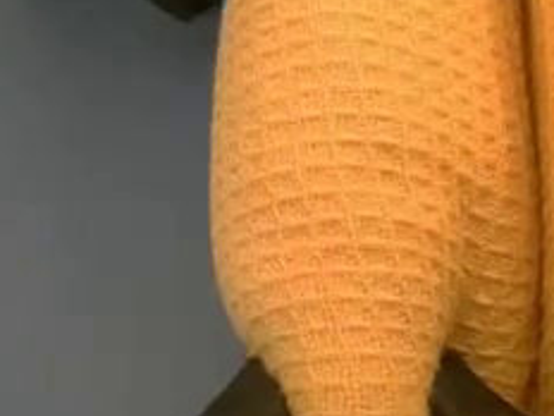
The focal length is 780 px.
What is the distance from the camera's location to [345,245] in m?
0.09

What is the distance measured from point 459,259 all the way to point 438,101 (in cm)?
2.1

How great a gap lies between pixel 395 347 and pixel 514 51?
0.05m

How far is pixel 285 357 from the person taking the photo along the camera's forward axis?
0.09 metres

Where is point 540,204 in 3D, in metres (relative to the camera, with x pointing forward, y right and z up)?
(0.110, 0.038, 0.000)

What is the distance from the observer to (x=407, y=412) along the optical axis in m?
0.09

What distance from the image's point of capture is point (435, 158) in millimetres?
98

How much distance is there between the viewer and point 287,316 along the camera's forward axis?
9.1cm

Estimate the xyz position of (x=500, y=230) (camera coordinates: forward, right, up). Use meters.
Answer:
(0.104, 0.030, -0.003)

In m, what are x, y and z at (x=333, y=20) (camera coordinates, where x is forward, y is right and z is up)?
(0.101, 0.007, 0.024)

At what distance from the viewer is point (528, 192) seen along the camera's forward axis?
0.11 m

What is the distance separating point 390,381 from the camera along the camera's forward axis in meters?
0.09

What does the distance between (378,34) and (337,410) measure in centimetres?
4.8

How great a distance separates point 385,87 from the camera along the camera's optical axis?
99mm

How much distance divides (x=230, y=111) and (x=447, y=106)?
2.8 cm

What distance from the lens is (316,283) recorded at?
9.1cm
